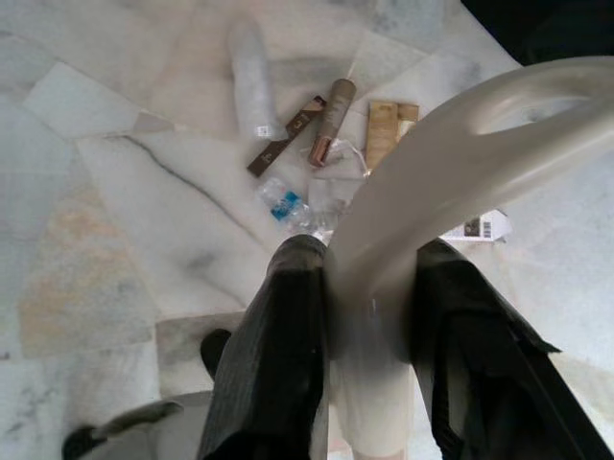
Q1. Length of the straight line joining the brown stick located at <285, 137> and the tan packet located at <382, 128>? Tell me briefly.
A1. roughly 0.171m

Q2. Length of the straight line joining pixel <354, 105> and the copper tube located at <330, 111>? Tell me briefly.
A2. roughly 0.045m

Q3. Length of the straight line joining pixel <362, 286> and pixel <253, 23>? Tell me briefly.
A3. roughly 0.741m

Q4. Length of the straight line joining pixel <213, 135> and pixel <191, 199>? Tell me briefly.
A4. roughly 0.118m

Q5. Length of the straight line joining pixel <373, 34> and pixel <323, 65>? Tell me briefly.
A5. roughly 0.117m

